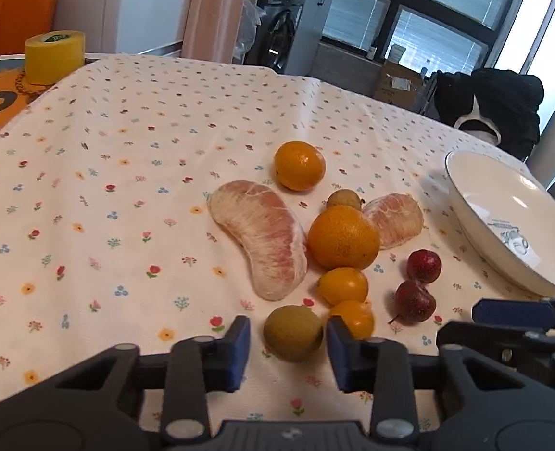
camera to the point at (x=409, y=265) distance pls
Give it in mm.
223
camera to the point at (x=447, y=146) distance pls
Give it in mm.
444
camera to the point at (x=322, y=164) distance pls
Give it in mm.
263
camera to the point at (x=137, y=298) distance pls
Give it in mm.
169
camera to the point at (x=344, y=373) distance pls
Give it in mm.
100
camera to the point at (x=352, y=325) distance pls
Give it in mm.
165
